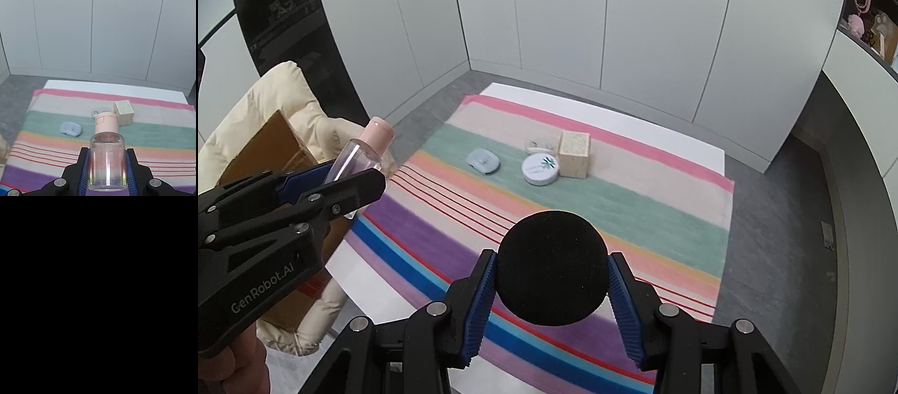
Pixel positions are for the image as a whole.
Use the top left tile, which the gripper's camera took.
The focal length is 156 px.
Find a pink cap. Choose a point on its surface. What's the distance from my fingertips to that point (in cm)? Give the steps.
Where the fingertips would meet: at (105, 154), depth ≈ 13.1 cm
Pink cap: at (106, 123), depth ≈ 12.1 cm
Ahead = object depth − fingertip depth = 12.1 − 13.1 = -1.0 cm
Right of the fingertips ≈ 0.1 cm
Down from the fingertips ≈ -2.7 cm
Total distance = √(ahead² + right² + down²) = √((-1.0)² + 0.1² + (-2.7)²) = 2.9 cm
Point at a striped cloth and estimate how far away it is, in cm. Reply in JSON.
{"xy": [158, 139], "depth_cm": 40.9}
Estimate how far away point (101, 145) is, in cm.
11.3
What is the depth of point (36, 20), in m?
0.983
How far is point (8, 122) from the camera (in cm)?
97.7
